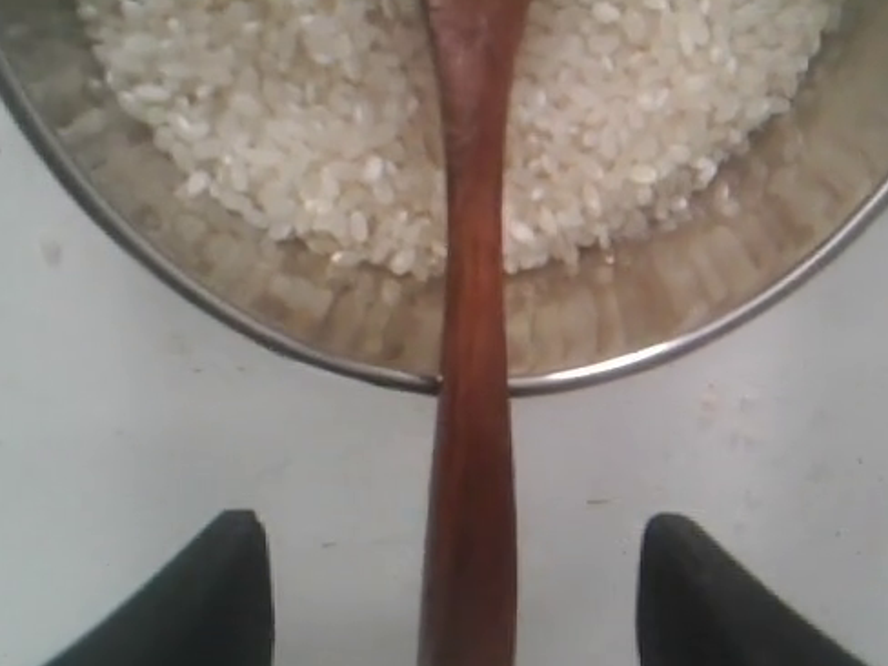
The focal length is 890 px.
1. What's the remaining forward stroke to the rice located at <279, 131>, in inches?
1.6 inches
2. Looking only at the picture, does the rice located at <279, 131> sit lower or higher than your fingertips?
higher
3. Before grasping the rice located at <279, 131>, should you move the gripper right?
nope
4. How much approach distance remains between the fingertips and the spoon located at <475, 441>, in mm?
19 millimeters
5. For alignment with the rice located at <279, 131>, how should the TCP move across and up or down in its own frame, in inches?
1.0 inches left and 2.3 inches up
